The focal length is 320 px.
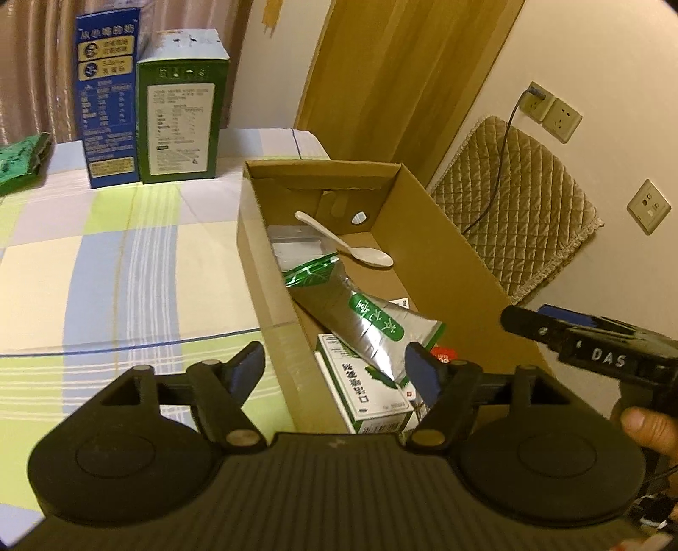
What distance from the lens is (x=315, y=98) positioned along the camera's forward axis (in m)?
0.606

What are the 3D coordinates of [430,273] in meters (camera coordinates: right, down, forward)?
(0.117, 0.003, 0.387)

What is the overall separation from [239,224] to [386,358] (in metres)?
0.226

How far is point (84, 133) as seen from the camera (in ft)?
1.005

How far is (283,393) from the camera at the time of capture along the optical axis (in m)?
0.292

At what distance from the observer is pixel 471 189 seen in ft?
2.518

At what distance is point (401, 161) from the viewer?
2.838 feet

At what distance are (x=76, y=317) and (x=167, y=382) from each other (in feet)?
0.986

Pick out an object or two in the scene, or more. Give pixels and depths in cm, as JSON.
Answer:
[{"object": "open cardboard box", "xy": [445, 254], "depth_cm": 35.9}, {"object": "worktop cloth", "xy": [106, 254], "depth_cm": 32.5}, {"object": "silver-and-green foil pouch", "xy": [365, 326], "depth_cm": 29.7}, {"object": "blue carton", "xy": [108, 98], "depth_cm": 29.0}, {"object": "white plastic spoon", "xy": [343, 246], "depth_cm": 42.6}, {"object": "green-and-white carton", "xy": [182, 115], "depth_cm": 36.2}]

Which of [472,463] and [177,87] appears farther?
[177,87]

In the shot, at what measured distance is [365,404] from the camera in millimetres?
242

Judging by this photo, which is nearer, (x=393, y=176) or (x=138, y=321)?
(x=138, y=321)

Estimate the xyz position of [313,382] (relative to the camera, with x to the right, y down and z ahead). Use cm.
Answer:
(-1.5, 7.2, 19.5)

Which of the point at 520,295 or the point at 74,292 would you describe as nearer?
the point at 74,292

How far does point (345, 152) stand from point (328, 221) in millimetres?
405

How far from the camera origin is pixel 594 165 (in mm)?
507

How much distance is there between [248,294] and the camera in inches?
14.26

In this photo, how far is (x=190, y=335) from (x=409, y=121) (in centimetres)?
72.9
